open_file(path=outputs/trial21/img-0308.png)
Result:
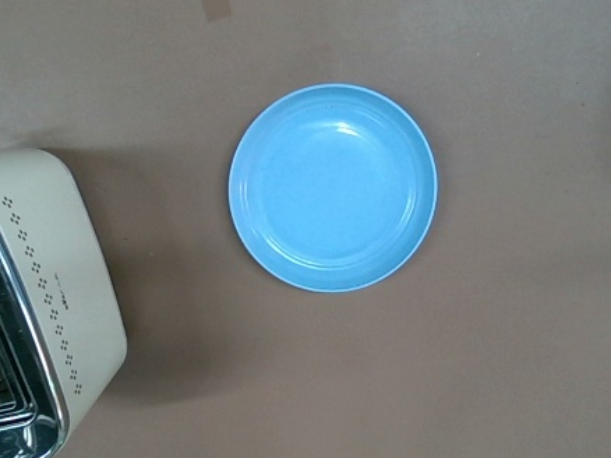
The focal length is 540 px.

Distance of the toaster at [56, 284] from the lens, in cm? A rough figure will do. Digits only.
43

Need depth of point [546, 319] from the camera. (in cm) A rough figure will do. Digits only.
58

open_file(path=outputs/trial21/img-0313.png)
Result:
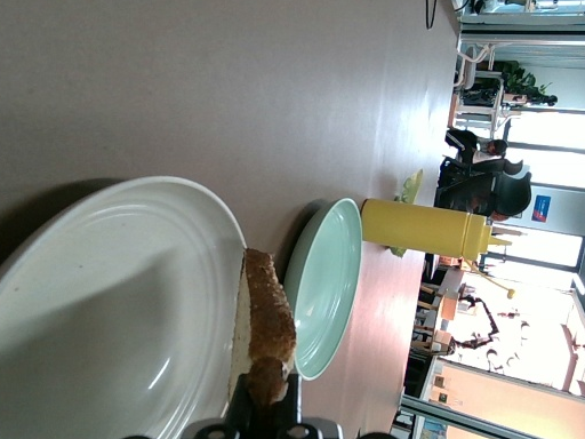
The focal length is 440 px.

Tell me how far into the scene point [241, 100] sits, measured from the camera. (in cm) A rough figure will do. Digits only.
31

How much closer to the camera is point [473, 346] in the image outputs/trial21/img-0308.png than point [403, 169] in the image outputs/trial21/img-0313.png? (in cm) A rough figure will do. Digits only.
31

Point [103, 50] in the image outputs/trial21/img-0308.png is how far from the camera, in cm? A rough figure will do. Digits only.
52

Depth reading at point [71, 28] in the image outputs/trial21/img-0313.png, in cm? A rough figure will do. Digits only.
19

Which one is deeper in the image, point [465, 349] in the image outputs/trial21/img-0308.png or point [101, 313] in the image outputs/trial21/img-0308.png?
point [465, 349] in the image outputs/trial21/img-0308.png

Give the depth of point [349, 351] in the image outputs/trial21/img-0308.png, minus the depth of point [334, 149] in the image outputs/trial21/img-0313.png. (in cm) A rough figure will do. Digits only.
8

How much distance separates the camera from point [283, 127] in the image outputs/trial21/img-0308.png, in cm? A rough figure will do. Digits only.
52

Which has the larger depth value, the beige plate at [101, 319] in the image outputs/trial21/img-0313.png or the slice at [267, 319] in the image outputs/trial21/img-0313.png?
beige plate

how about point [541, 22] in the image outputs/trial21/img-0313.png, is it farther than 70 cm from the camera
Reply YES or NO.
YES

